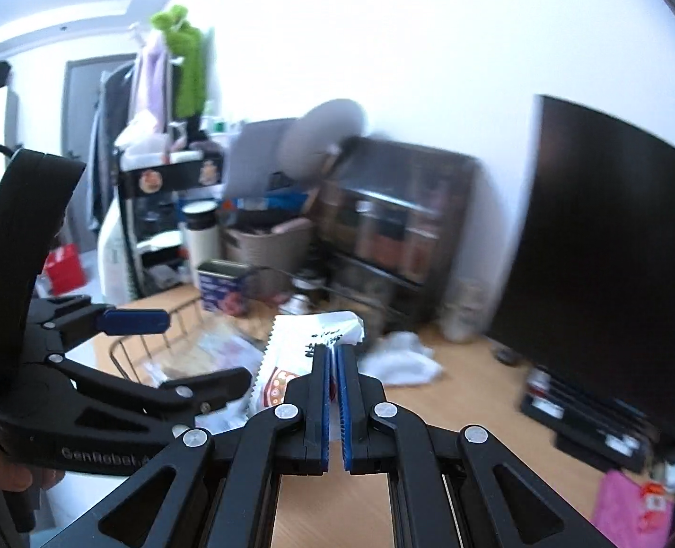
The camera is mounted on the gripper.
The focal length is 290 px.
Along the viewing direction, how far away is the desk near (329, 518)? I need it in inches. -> ~8.5 in
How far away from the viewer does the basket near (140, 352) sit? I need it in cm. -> ~38.4 cm
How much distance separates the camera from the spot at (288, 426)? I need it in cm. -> ~7.1 cm
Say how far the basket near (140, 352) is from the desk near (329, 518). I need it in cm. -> ~37.5 cm
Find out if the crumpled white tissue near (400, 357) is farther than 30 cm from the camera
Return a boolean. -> True
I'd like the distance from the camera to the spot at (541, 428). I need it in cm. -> ~31.3 cm
